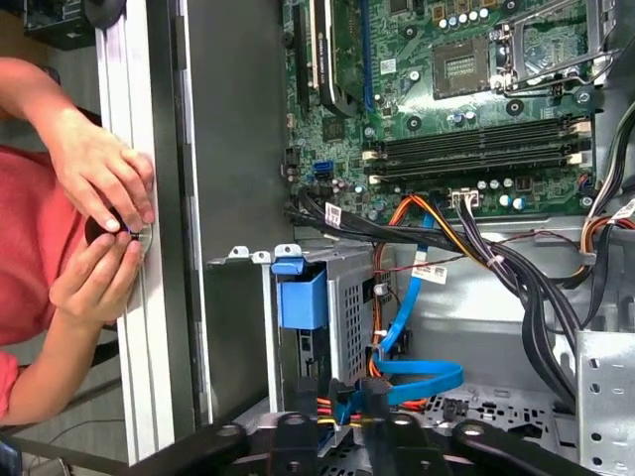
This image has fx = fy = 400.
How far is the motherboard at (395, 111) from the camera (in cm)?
32.2
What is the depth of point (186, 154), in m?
0.238
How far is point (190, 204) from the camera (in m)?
0.239
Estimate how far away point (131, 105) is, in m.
0.501
